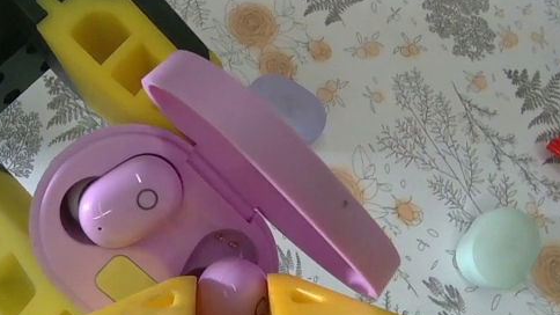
The arm sets a ruler down so it separates the matching purple earbud at <131, 197> from the tiny glossy purple plastic earbud at <233, 306>. Which side of the ruler is the matching purple earbud at <131, 197> on in the image, right or left? Return JSON. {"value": "left"}
Which way must the camera pan, left or right, for the matching purple earbud at <131, 197> to leave the frame without ever passing the middle? Return JSON. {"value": "right"}
If someone viewed this photo upside down, would the tiny glossy purple plastic earbud at <233, 306> look higher than the hinged lilac lid at <280, 174> to them? Return JSON. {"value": "yes"}
With pixel rows counted downward from the top edge, which has the smaller row number, the tiny glossy purple plastic earbud at <233, 306> or the matching purple earbud at <131, 197>? Return JSON. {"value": "the matching purple earbud"}
Which half of the photo could be discarded by mistake without losing the part of the round lilac plastic charging case at <61, 254>, right or left? Return JSON. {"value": "right"}
